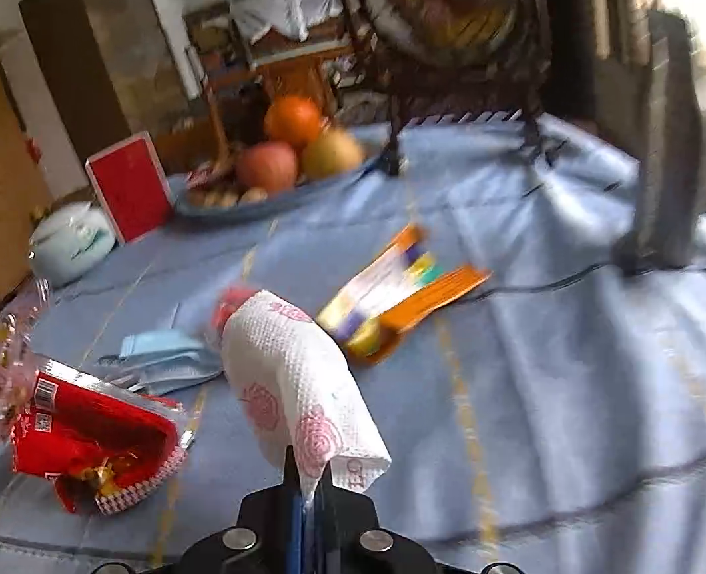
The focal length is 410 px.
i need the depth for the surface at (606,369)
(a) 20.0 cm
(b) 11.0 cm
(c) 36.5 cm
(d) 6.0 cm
a
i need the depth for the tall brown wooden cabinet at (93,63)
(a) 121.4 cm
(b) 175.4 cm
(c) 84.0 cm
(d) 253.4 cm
b
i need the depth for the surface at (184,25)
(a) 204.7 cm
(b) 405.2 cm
b
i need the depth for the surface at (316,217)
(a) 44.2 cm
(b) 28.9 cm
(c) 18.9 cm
a
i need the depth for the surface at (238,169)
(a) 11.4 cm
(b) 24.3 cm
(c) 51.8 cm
c
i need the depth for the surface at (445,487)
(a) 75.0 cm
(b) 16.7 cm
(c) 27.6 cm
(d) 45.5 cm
b
